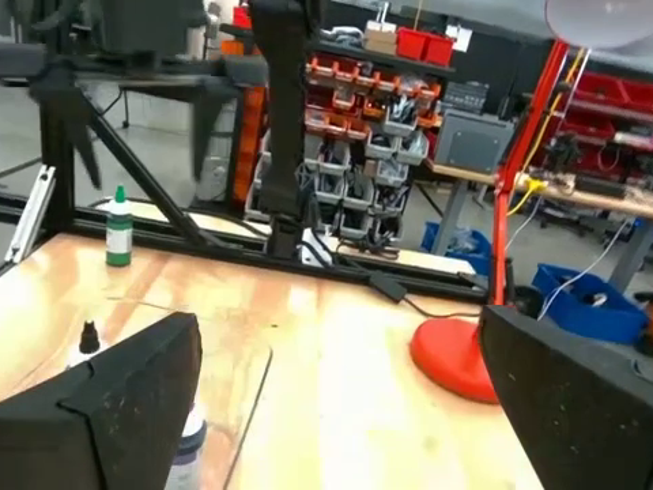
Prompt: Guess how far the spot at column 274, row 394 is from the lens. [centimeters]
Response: 45.2

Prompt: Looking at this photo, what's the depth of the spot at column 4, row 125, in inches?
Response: 128.9

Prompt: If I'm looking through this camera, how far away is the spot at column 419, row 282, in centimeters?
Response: 72.5

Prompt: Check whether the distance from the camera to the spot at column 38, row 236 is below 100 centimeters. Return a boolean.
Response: true

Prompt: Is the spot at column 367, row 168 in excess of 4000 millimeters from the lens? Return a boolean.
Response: false

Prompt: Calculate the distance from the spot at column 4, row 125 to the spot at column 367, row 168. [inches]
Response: 117.6

